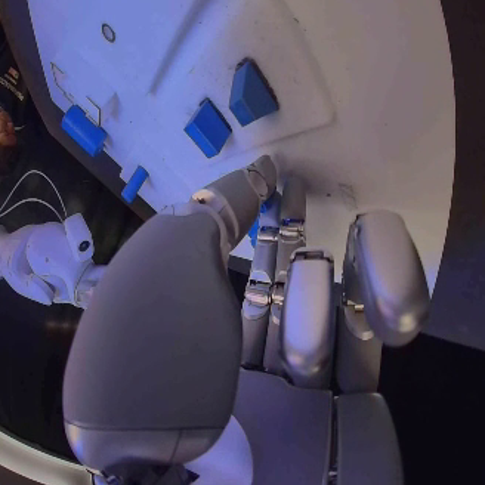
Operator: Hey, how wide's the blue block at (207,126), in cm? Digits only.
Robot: 2.0
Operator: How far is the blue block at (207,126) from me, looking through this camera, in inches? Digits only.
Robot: 4.0
